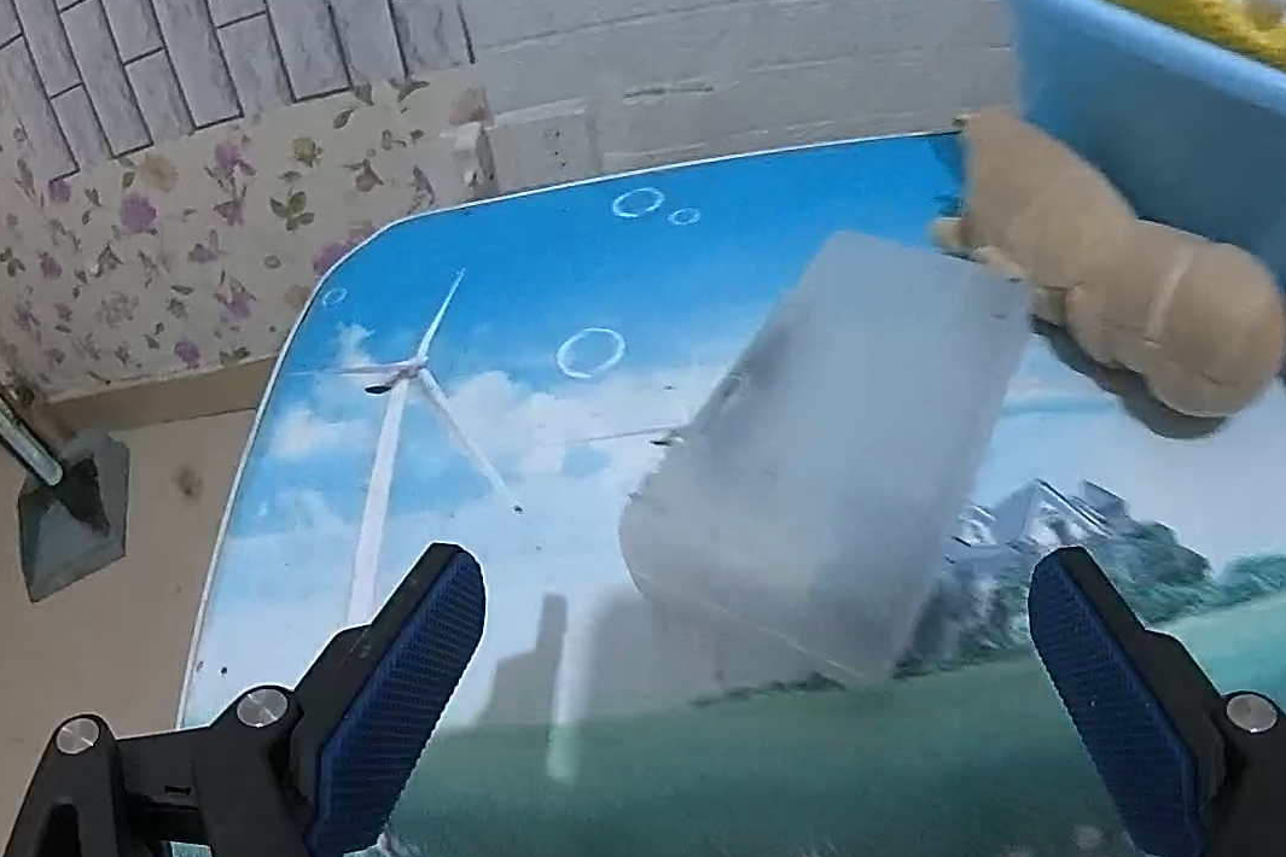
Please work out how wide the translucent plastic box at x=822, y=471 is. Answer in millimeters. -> Roughly 59 mm.
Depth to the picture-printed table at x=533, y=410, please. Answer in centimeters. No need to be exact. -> Roughly 21 cm.
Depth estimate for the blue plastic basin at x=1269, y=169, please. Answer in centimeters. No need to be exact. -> Roughly 16 cm.
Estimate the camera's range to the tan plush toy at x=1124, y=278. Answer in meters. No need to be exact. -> Roughly 0.17 m.
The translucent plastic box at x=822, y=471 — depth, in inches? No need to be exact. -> Roughly 6 in.
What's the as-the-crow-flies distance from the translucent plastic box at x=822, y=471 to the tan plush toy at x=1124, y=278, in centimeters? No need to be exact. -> Roughly 9 cm.
